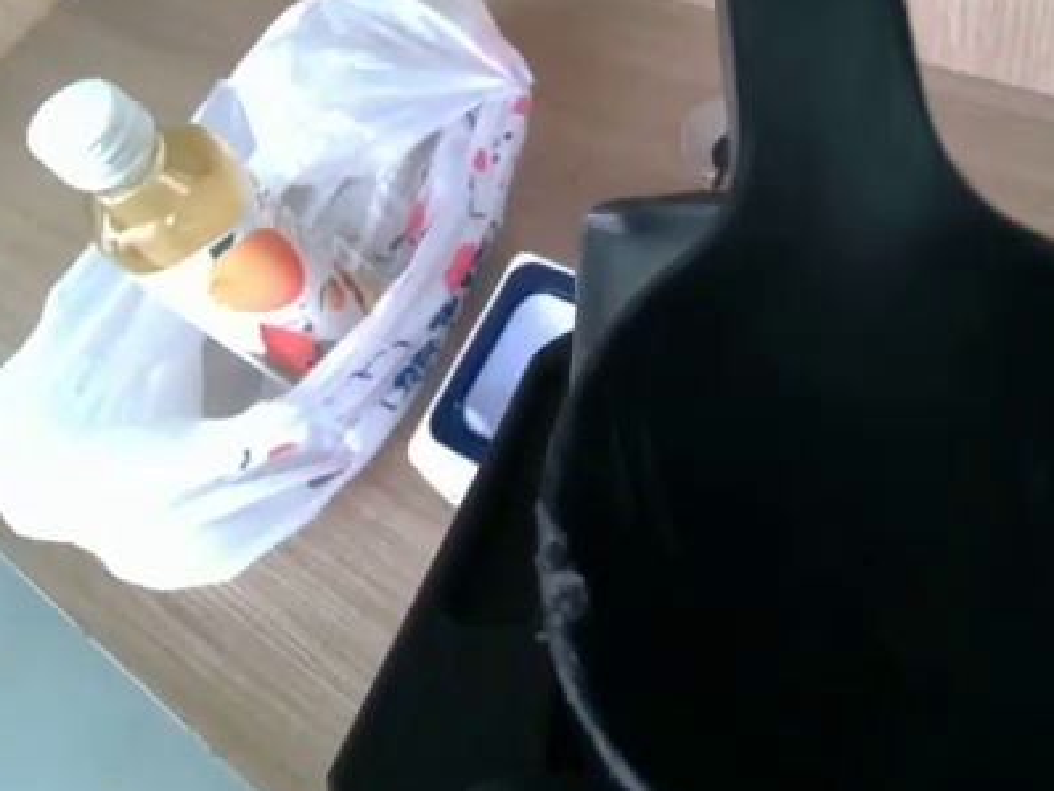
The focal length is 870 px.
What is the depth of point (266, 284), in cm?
37.6
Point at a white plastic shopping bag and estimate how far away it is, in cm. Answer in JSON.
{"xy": [366, 112], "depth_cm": 44.6}
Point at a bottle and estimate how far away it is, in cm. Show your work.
Position in the image: (189, 231)
Endpoints: (136, 276), (242, 172)
Size in pixels = √((242 - 136)² + (276 - 172)²) = 148 px
Actual size ≈ 6.1 cm
Distance = focal length × actual size / size in pixels = 870 × 6.1 / 148 = 35.9 cm
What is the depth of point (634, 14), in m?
0.567
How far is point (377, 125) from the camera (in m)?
0.446
